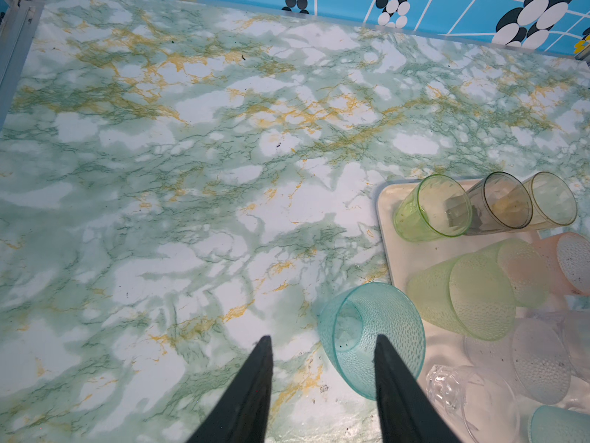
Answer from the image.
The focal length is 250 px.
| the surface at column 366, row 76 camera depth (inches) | 16.4 |
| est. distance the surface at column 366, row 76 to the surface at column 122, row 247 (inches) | 17.0 |
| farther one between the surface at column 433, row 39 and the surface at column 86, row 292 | surface at column 433, row 39 |
